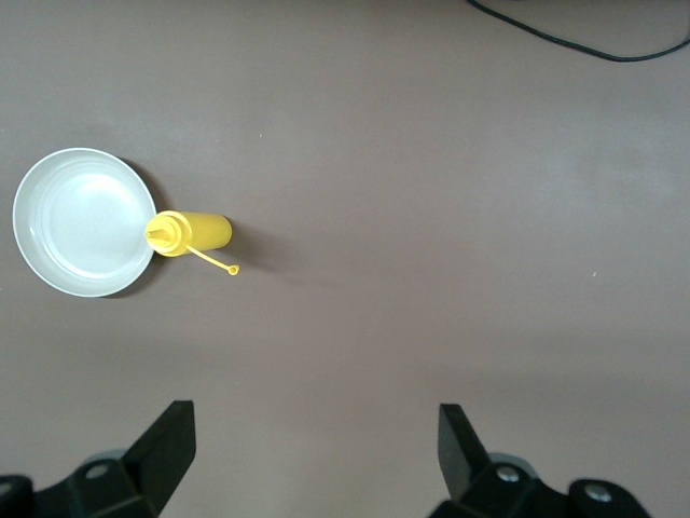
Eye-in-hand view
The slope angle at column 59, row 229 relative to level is 3 degrees.
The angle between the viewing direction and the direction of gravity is 7 degrees.
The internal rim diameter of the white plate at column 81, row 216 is 18.4 centimeters.
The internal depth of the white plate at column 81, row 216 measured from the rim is 1.5 centimeters.
